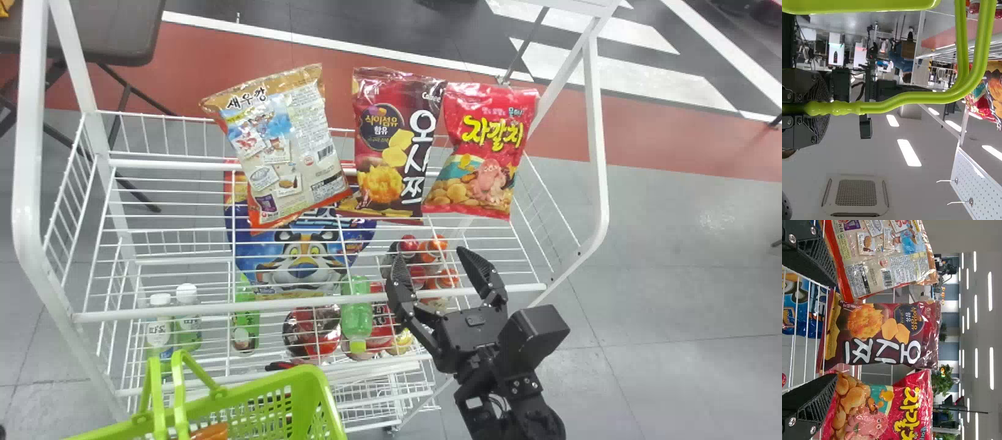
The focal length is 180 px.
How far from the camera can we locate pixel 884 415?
1.099 feet

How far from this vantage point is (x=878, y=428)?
33.4 centimetres

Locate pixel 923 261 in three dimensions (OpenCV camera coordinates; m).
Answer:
(0.069, -0.150, 0.388)

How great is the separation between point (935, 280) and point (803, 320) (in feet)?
0.984

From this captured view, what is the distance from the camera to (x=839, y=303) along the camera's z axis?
33.6 centimetres

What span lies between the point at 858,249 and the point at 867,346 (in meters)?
0.181

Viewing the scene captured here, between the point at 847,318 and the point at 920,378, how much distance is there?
0.191 m

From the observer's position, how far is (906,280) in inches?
14.97

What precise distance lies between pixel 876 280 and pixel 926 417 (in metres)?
0.300

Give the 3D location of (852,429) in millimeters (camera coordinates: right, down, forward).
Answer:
(-69, 173, 321)

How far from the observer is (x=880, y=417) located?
0.333 m

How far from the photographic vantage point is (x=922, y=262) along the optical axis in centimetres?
38.7

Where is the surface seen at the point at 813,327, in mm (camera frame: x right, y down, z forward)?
(-166, -4, 397)

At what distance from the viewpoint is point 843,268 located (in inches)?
13.73

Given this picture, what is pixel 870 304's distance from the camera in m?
0.348

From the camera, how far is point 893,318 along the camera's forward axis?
34.8 centimetres

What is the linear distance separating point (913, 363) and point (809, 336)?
22.9 centimetres

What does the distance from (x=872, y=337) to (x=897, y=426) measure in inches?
6.97
